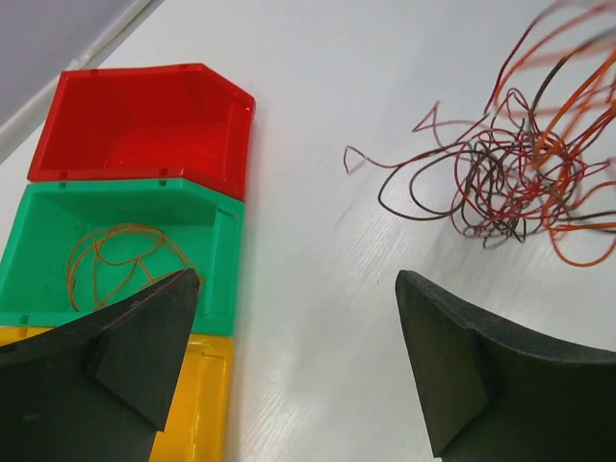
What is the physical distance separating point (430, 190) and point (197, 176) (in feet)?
0.718

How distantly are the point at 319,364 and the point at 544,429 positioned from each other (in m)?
0.276

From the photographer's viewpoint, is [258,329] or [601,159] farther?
[601,159]

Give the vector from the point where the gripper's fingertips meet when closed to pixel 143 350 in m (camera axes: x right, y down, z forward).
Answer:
(-0.040, 0.016, -0.046)

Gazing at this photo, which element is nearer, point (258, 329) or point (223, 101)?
point (258, 329)

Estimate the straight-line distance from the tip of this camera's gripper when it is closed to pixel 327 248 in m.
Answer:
0.210

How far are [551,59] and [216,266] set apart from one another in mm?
417

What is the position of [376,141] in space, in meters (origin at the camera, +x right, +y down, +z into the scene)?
(0.069, -0.098, 0.392)

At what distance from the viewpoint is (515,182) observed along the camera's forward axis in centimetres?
36.1

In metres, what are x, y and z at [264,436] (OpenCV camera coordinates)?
(-0.038, 0.165, 0.309)

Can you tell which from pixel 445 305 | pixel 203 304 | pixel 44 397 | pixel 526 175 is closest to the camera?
pixel 44 397

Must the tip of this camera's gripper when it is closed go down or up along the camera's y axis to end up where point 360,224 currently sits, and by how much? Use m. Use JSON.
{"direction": "up", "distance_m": 0.027}

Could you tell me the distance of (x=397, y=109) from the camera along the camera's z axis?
1.322 feet

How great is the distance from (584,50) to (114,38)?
1.840 feet

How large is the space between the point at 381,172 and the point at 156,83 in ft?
0.776

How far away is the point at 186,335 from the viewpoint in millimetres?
139

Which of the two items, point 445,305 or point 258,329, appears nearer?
point 445,305

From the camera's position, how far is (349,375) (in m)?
0.319

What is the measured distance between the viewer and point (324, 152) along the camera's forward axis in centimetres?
39.3

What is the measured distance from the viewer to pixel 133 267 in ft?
1.192

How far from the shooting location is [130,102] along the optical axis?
1.257 feet

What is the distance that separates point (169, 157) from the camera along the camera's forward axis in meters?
0.402

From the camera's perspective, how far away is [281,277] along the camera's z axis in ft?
1.158

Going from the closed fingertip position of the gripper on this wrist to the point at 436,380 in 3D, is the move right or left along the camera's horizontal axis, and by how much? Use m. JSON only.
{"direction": "right", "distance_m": 0.041}

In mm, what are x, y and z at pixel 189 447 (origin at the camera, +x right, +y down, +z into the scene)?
(-88, 152, 269)

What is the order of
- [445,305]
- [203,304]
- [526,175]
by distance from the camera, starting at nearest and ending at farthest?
1. [445,305]
2. [203,304]
3. [526,175]

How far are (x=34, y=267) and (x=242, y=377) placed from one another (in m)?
0.198
